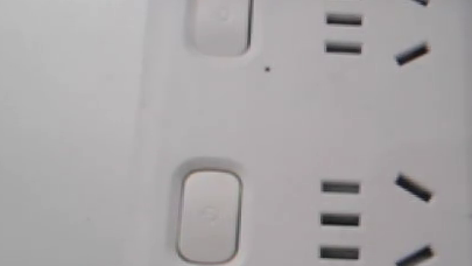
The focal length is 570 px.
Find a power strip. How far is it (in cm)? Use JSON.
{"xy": [308, 260], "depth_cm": 10.2}
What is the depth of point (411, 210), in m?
0.105
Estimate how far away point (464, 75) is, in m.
0.114
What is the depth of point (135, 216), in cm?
10.4
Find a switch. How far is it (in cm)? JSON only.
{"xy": [212, 191], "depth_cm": 10.5}
